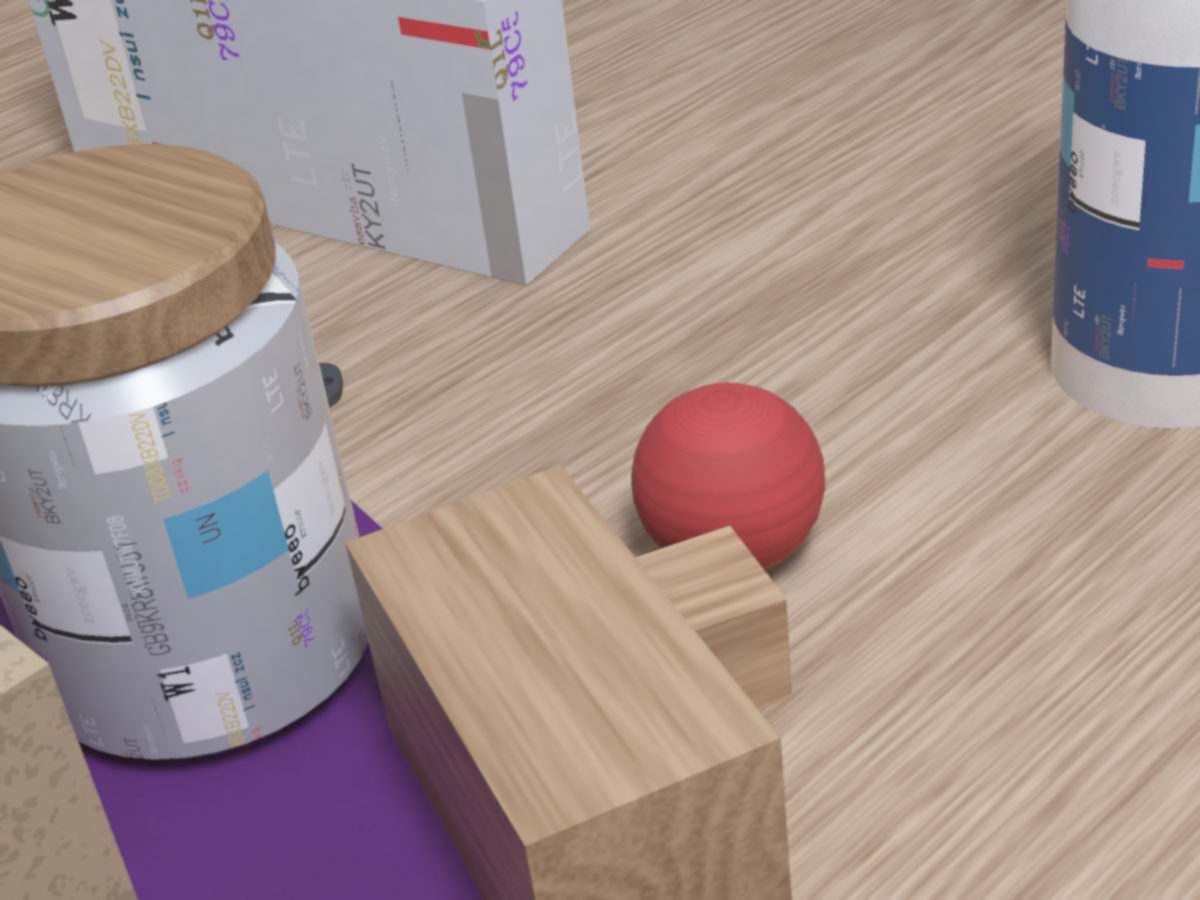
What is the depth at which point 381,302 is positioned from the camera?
53.1cm

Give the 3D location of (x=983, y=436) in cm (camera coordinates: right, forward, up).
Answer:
(9.3, 44.9, 0.3)

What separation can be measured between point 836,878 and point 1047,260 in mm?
227

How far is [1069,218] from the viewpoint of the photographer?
1.423 ft

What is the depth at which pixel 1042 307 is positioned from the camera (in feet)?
1.62

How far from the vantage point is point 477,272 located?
0.54m

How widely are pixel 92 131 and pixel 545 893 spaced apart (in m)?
0.38

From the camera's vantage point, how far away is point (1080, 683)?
37.9 cm

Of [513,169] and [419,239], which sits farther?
[419,239]

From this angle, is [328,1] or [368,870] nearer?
[368,870]

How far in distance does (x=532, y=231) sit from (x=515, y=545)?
18.8 cm

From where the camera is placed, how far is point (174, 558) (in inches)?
13.83

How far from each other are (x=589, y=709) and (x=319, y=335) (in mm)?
231

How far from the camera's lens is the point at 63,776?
0.24m

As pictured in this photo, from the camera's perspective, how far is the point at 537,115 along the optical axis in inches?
20.18

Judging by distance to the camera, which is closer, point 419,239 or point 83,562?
point 83,562

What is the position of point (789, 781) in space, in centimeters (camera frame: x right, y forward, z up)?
(3.7, 36.5, -6.5)
